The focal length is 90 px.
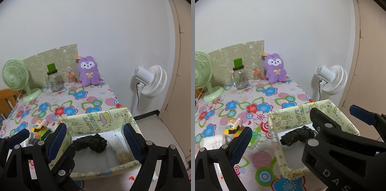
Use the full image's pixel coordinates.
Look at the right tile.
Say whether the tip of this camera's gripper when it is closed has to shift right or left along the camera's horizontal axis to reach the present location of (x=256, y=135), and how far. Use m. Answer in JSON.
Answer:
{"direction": "left", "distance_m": 0.093}

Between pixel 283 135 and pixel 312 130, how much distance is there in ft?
0.29

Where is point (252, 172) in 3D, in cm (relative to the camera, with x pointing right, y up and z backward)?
(-9.5, -19.8, -15.3)

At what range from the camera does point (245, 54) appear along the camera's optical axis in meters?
0.53

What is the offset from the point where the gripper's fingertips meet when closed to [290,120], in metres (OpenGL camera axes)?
(0.006, -0.025, -0.118)

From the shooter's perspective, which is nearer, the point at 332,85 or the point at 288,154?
the point at 288,154

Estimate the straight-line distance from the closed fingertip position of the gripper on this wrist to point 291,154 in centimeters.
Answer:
13.8

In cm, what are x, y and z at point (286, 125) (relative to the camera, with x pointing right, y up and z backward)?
(-1.2, -8.6, -25.0)

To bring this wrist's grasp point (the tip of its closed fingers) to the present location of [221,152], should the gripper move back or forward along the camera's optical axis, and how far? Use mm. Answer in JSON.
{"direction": "back", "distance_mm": 75}

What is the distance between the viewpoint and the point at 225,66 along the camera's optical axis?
50.0 cm

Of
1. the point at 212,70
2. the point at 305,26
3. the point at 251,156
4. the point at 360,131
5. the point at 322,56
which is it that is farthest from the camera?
the point at 360,131

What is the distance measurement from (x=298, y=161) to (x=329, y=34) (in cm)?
97.6

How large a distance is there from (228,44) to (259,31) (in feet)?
0.74

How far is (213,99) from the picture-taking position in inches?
15.87

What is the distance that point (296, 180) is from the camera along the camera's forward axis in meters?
0.15

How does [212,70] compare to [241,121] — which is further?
[212,70]

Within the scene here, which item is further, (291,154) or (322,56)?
(322,56)

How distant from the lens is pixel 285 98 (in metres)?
0.43

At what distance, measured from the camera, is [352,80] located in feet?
3.20

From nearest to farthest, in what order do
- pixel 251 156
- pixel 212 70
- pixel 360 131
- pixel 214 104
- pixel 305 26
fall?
1. pixel 251 156
2. pixel 212 70
3. pixel 214 104
4. pixel 305 26
5. pixel 360 131

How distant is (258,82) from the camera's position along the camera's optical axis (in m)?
0.58

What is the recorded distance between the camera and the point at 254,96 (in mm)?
440

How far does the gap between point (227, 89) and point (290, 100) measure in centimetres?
43.9

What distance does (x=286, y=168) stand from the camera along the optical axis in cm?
10.8

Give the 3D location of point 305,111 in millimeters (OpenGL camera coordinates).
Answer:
(42, -46, -252)

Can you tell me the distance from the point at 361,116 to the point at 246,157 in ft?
0.95

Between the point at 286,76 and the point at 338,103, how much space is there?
1056mm
